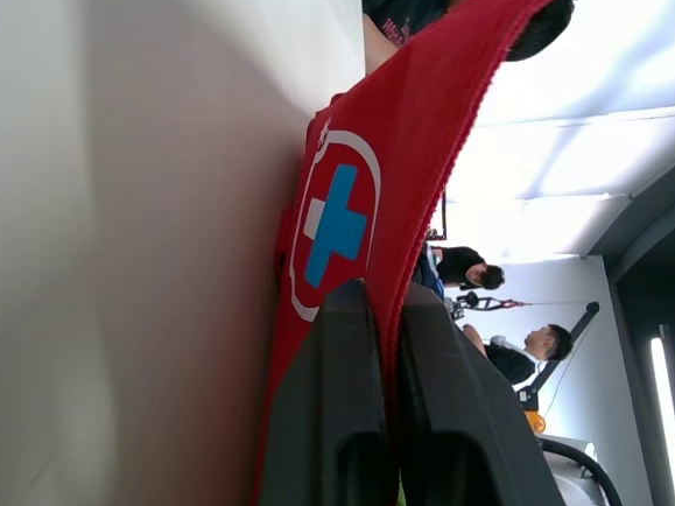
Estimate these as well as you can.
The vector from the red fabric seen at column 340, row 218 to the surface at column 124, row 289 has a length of 6.0 cm.
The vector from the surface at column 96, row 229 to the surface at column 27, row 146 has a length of 2.0 cm.
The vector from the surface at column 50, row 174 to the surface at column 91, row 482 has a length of 5.8 cm.
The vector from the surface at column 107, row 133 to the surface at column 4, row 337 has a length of 4.5 cm.
